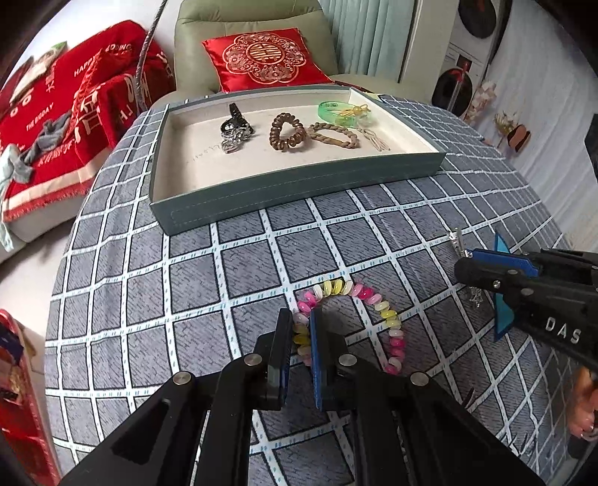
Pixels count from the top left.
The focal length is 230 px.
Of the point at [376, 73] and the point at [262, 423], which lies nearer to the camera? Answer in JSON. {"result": "point at [262, 423]"}
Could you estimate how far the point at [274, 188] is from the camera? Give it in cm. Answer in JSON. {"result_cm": 16.2}
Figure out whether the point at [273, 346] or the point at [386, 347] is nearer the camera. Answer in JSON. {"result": "point at [273, 346]"}
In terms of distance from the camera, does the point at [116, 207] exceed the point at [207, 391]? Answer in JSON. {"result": true}
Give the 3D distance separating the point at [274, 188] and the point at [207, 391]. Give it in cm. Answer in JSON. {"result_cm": 13.7}
